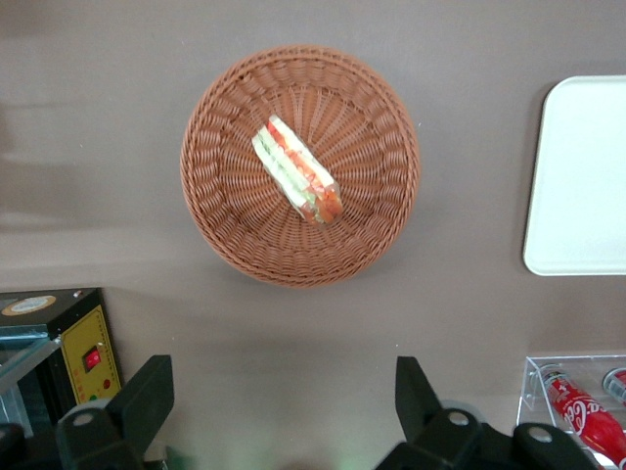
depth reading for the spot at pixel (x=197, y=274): 0.56 meters
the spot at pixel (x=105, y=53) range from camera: 0.48 meters
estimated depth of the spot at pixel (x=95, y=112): 0.50 meters
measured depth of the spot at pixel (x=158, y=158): 0.51 meters
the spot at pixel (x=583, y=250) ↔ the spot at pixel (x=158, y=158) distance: 0.61 meters
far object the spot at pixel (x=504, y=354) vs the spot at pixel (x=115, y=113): the spot at pixel (x=504, y=354)
